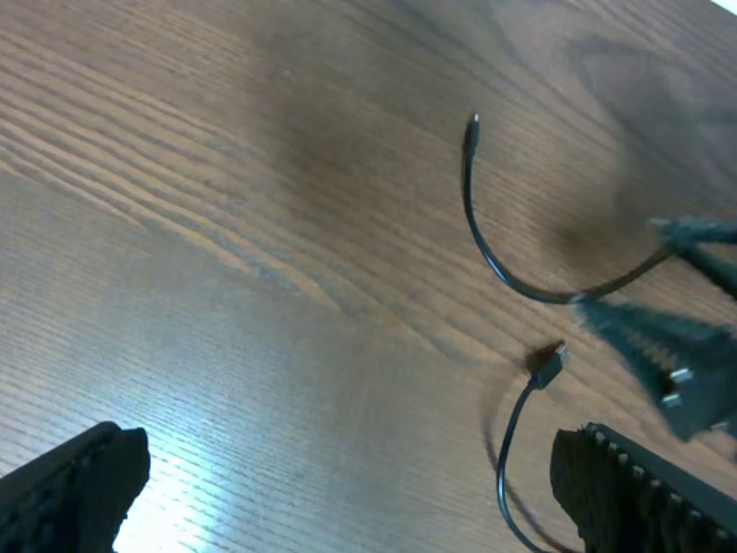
Q1. What's the distance from my viewpoint to the surface at (361, 480), in centimeters? Tell me briefly.
A1. Somewhere near 33.0 cm.

Q2. the depth at the surface at (212, 400), in centimeters? Tell me briefly.
A2. Roughly 31.4 cm from the viewpoint.

Q3. From where this photo was taken, how far away is the surface at (533, 429), in centimeters? Tell me briefly.
A3. The camera is 35.7 cm from the surface at (533, 429).

Q4. Work out how far the surface at (512, 357) is from the camera's viewpoint. (in centimeters) Tell me briefly.
A4. 35.7 cm, roughly.

